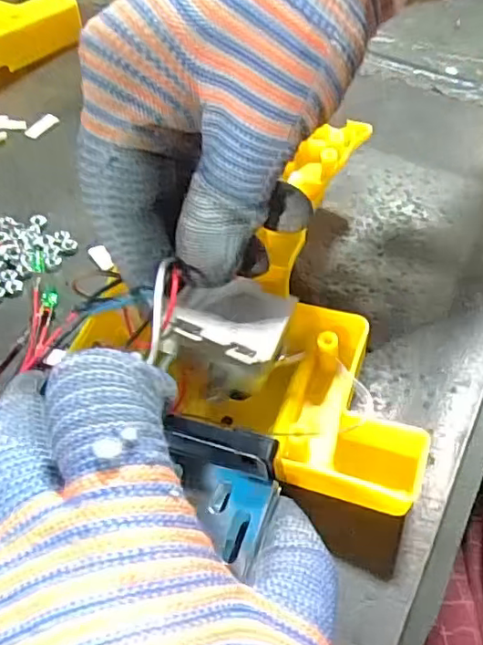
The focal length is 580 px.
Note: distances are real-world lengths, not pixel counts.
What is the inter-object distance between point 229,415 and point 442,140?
0.204 meters

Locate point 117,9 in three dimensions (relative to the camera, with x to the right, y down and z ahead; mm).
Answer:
(-32, -81, 158)

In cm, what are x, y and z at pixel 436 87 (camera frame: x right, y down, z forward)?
(11.5, -13.9, 34.7)

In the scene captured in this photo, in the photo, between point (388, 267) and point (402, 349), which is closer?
point (402, 349)

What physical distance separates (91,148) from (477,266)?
0.576ft

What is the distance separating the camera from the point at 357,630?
0.564ft

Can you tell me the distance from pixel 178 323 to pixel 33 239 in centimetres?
12.4

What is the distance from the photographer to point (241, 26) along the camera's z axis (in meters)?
0.153

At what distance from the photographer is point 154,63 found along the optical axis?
0.520 ft

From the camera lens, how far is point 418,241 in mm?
269

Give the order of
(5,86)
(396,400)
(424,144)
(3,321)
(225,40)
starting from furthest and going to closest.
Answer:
1. (5,86)
2. (424,144)
3. (3,321)
4. (396,400)
5. (225,40)

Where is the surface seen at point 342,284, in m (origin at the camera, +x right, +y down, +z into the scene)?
(0.044, -0.016, 0.252)

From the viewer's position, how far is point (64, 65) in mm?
376

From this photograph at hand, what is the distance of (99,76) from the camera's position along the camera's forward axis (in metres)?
0.162

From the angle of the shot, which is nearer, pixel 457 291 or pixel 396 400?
pixel 396 400

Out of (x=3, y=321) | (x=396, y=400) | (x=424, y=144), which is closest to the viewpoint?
(x=396, y=400)

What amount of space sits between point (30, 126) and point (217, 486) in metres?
0.246

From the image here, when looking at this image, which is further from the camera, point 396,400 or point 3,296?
point 3,296

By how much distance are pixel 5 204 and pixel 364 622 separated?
0.243 m

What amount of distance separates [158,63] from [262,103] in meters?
0.029

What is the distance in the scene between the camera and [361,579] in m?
0.180

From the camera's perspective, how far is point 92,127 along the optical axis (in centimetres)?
16.6

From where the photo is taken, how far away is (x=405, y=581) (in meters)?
0.180
